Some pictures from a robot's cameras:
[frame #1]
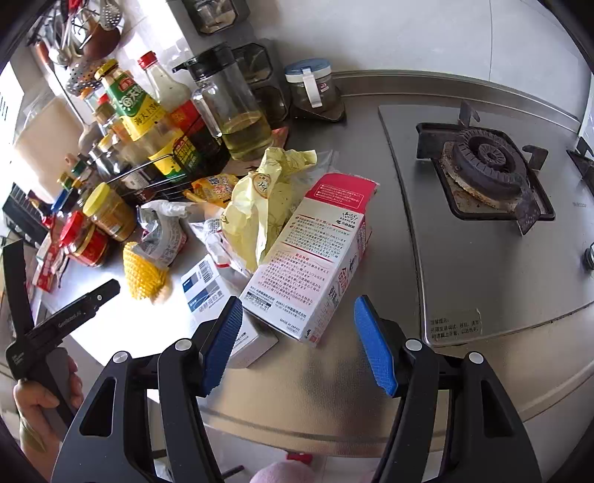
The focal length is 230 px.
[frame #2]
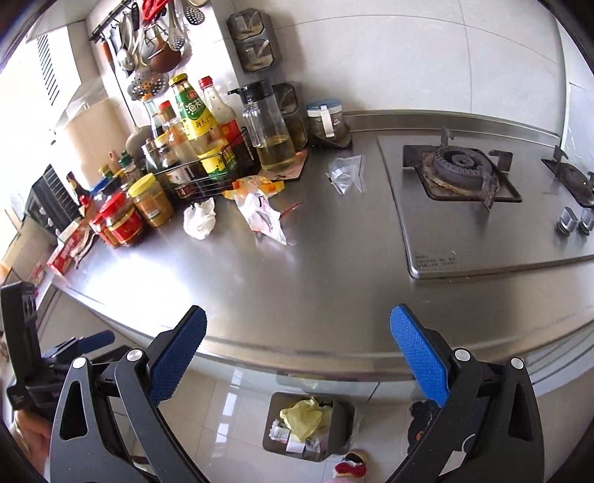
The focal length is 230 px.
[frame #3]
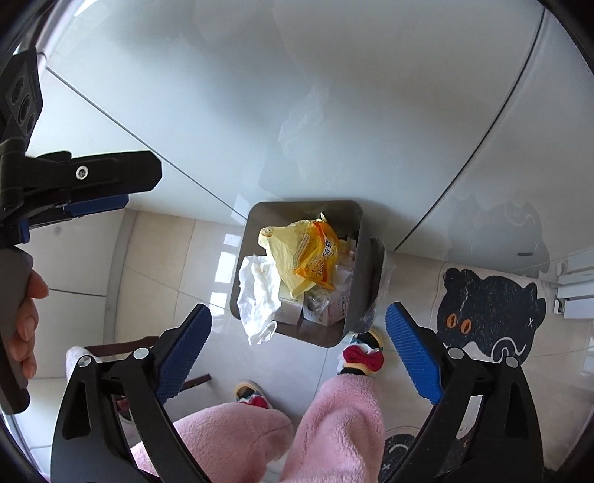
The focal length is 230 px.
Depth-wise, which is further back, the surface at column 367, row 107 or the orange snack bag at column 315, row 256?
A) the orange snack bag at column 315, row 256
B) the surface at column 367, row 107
A

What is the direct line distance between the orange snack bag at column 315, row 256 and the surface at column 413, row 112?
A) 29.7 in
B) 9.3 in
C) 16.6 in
B

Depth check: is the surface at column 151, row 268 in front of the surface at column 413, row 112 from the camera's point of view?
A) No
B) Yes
A

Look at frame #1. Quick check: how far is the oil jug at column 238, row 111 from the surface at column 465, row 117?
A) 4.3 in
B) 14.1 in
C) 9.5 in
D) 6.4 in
B

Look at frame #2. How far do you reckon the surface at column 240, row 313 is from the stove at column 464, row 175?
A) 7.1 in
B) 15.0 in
B

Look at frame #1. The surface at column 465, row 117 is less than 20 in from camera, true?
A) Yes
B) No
A

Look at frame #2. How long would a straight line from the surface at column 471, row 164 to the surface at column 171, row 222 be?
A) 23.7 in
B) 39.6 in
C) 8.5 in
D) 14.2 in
A

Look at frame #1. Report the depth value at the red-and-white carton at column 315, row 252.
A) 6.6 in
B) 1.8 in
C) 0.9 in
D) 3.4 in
A

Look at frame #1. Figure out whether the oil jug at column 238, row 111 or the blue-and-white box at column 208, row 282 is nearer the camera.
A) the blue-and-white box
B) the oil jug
A

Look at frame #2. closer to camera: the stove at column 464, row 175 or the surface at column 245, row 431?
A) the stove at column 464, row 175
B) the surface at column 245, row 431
A

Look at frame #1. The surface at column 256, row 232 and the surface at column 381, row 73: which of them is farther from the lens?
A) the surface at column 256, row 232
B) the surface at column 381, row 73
B

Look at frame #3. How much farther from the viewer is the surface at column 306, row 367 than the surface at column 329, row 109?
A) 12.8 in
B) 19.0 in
B

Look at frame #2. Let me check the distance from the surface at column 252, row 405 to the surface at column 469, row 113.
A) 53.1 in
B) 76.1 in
A

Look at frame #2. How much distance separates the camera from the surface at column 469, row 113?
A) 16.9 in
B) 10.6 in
A

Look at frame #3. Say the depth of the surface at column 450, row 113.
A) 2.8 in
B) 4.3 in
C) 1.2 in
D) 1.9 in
B

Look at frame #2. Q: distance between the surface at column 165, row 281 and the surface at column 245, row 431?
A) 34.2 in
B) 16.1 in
A

